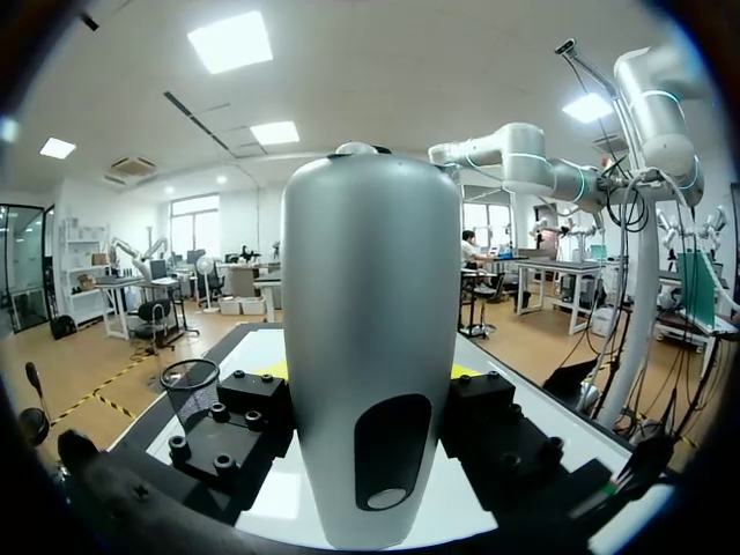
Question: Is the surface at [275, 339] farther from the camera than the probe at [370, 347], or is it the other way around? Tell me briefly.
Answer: The surface at [275, 339], I'd say.

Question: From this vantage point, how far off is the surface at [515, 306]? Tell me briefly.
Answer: Maybe 3.2 meters.

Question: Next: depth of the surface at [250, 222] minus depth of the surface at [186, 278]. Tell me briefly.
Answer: by 2.6 meters

